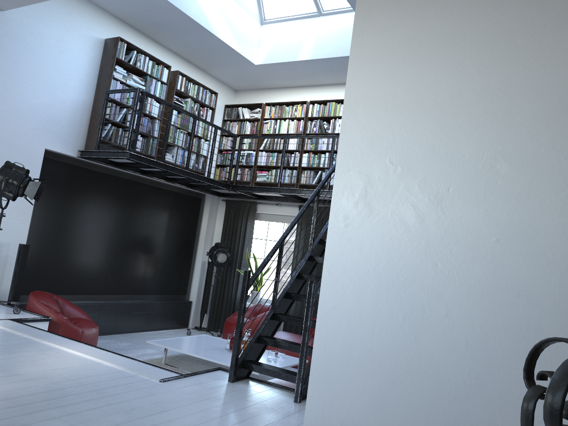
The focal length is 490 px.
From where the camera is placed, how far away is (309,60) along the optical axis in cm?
760

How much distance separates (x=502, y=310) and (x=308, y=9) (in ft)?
20.6

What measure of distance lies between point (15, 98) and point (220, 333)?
4.79 metres

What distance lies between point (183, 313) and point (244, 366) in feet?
16.9

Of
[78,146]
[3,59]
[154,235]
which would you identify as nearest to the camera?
[3,59]

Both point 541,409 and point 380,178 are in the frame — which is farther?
point 380,178

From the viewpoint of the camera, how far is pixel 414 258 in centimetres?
270

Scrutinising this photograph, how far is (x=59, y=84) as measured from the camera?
632 centimetres

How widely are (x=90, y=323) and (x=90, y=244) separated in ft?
5.14

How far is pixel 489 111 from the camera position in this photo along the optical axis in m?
2.64

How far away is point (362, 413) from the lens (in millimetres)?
2688

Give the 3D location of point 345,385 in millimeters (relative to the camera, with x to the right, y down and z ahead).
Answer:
(344, 1082, 2762)

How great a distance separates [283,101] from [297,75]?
781mm

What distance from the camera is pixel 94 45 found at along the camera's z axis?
22.1 ft

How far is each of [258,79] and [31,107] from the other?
3.92 m

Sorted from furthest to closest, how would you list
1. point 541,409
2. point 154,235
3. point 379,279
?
point 154,235 > point 379,279 > point 541,409

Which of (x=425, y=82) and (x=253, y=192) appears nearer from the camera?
(x=425, y=82)

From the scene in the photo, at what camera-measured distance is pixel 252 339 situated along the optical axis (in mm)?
3883

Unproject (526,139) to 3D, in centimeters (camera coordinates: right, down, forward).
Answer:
(124, -28, 252)

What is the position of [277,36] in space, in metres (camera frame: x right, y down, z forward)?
(-0.11, -2.55, 7.97)

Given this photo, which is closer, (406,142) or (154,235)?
(406,142)

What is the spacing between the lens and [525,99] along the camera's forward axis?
256 cm

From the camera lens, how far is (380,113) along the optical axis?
2947 mm
